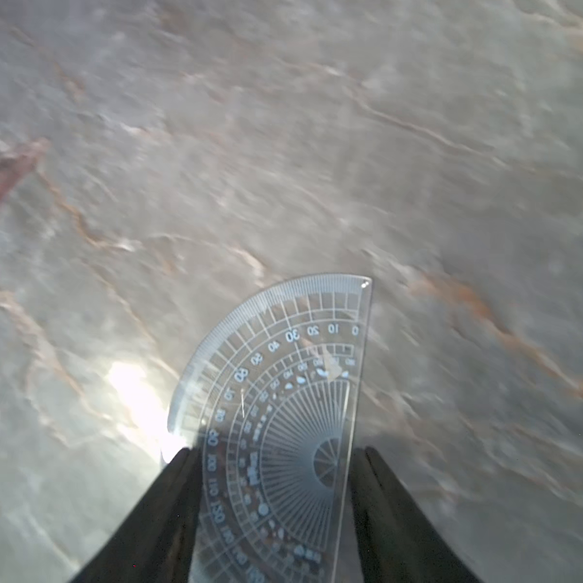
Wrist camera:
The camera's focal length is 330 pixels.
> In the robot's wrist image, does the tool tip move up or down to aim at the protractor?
up
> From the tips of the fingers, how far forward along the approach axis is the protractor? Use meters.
0.011
